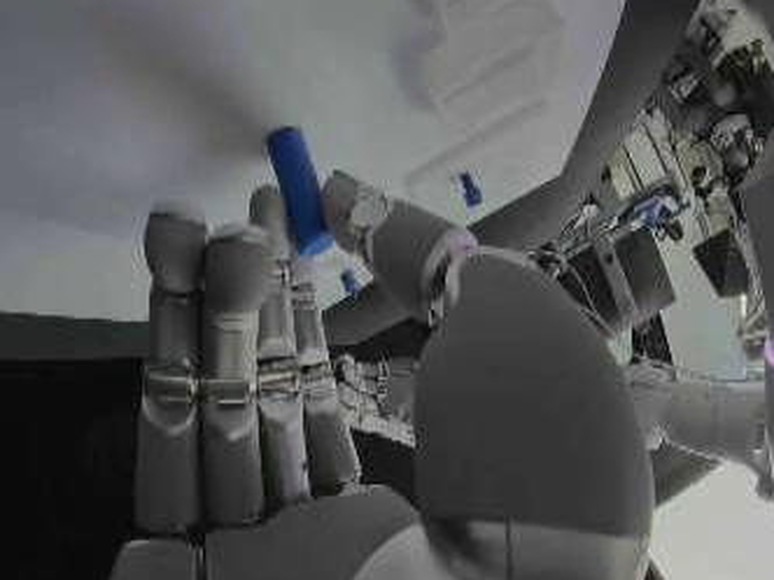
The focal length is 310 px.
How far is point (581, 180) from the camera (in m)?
0.371
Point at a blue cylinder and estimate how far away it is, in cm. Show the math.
Position in the image: (297, 180)
Endpoints: (283, 128), (316, 252)
Size in the image = sqrt((316 - 283)^2 + (252 - 128)^2) = 128 px
True size ≈ 4.8 cm
Distance = focal length * true size / size in the image = 310 * 4.8 / 128 = 11.6 cm
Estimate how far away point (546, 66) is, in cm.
14.8
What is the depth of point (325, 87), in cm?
12.1
